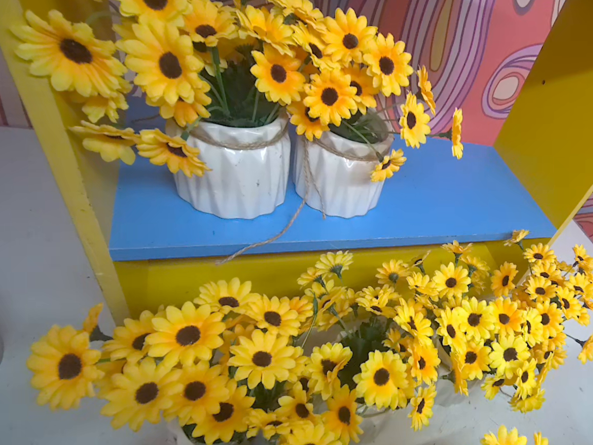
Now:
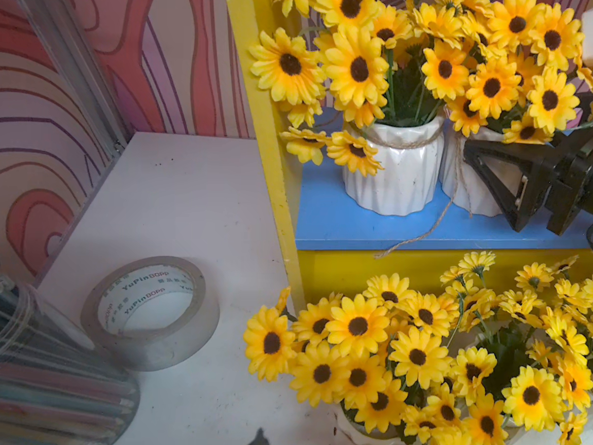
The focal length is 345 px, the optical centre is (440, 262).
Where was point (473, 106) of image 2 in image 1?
[313, 113]
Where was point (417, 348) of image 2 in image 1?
[262, 350]
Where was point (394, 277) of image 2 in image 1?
[234, 281]
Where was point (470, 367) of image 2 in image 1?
[325, 363]
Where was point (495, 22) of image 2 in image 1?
[328, 36]
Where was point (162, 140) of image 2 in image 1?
out of view
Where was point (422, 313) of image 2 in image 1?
[268, 315]
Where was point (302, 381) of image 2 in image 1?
[120, 405]
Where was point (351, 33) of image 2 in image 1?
[155, 26]
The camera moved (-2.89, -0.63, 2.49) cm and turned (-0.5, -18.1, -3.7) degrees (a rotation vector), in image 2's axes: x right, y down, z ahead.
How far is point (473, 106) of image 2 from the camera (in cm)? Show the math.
Same point in image 1: (313, 113)
Lens distortion: small, but non-square pixels can throw off triangulation
Depth by eye ≈ 24.8 cm
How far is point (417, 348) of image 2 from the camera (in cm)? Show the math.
Same point in image 1: (262, 350)
Lens distortion: small, but non-square pixels can throw off triangulation
Depth by eye ≈ 22.5 cm
